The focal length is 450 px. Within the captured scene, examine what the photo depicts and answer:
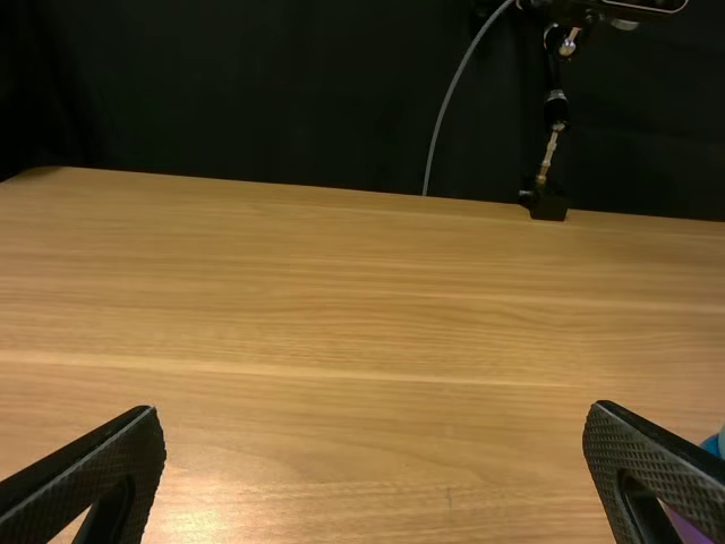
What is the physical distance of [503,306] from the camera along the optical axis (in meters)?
0.40

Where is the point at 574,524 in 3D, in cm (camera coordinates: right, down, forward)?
(11.1, 13.5, 23.3)

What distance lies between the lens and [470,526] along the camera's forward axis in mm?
226

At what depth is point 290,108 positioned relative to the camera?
0.66 m

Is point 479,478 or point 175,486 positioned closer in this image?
point 175,486

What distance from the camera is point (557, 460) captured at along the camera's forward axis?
266 mm

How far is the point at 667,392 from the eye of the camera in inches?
12.84

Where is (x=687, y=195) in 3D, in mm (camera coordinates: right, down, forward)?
(546, -126, 747)

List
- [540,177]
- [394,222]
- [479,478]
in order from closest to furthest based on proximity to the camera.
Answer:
[479,478] → [394,222] → [540,177]

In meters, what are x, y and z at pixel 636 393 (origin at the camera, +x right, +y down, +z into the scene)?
(0.198, 0.091, 0.322)

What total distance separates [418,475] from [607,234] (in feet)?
1.51

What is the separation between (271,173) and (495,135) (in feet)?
1.17

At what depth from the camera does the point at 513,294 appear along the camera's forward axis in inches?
16.67

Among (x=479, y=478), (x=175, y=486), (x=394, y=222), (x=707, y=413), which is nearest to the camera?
(x=175, y=486)

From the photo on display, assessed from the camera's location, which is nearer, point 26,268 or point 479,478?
point 479,478

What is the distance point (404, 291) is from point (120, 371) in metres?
0.23

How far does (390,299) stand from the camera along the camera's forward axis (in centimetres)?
39.5

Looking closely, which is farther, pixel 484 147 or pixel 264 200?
pixel 484 147

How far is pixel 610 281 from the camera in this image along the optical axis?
462 mm

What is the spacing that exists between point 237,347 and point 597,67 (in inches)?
25.79

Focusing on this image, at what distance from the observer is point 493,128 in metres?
0.67

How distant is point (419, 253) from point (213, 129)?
39.7cm

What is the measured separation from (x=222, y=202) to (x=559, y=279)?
0.39m
